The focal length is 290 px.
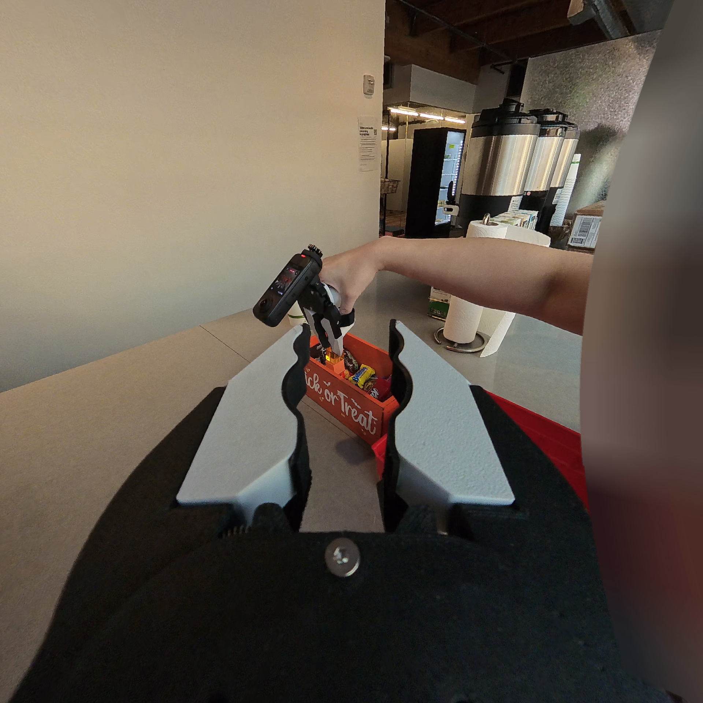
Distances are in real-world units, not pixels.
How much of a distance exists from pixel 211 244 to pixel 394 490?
2.476 meters

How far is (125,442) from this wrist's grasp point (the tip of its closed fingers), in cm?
56.9

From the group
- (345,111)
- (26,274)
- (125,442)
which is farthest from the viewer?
(345,111)

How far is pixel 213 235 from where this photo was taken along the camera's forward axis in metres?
2.157

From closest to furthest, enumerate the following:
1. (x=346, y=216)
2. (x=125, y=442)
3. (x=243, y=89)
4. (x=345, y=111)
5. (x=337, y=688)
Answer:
(x=337, y=688), (x=125, y=442), (x=243, y=89), (x=345, y=111), (x=346, y=216)

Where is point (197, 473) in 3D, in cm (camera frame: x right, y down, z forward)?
(-3.6, 2.8, 6.8)

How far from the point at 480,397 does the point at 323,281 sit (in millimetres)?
403

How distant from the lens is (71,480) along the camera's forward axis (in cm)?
45.9

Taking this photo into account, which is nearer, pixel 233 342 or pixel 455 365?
pixel 455 365

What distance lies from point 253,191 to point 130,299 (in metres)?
1.165

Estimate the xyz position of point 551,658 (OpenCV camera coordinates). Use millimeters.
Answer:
(27, 41, 40)

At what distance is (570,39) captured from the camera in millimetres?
4764

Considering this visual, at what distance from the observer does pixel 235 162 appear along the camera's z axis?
2075 millimetres

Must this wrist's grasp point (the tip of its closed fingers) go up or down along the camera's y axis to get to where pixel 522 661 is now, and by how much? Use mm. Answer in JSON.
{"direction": "down", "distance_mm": 56}

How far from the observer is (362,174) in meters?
2.917

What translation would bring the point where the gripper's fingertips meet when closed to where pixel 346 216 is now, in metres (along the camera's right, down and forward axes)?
(-0.053, -1.352, 2.825)

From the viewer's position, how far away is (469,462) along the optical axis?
0.070m

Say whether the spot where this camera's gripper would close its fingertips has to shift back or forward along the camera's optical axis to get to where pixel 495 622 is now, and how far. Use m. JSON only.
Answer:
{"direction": "back", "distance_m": 0.110}

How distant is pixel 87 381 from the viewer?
670 millimetres

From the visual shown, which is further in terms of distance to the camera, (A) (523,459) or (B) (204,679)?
(A) (523,459)

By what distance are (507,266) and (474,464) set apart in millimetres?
389

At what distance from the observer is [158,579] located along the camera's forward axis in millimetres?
48

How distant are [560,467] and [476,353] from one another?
36.8 cm

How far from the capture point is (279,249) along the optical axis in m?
2.582

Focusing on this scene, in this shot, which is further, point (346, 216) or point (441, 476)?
point (346, 216)

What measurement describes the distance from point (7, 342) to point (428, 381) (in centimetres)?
242.1

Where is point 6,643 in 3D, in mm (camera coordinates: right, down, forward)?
(-352, 298, 301)
